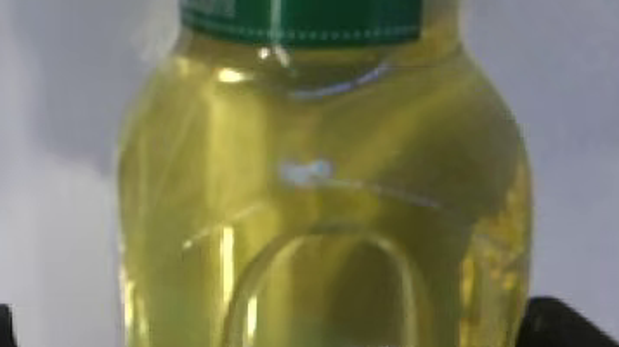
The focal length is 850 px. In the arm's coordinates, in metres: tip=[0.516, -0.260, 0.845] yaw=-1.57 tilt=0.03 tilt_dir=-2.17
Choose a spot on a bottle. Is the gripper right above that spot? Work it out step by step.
Bottle: at (323, 169)
Where the gripper would land: (262, 324)
Offset right in the image: about 0.008 m
Offset up in the image: about 0.027 m
Image right, in the arm's axes = (cos(yaw), sin(yaw)) = (cos(-1.57), sin(-1.57)) = (0.001, -1.000)
Image up, in the arm's axes = (-sin(yaw), cos(yaw)) = (1.000, 0.001)
Move = offset right * image right + offset up * image up = 0.008 * (0.001, -1.000) + 0.027 * (1.000, 0.001) = (0.027, -0.008) m
Goal = tip + move = (0.516, -0.260) + (0.027, -0.008) = (0.543, -0.268) m
Distance to move = sqrt(0.027^2 + (-0.008)^2) = 0.028 m
Lined up (within 0.02 m)? 0.028 >= 0.02, so no
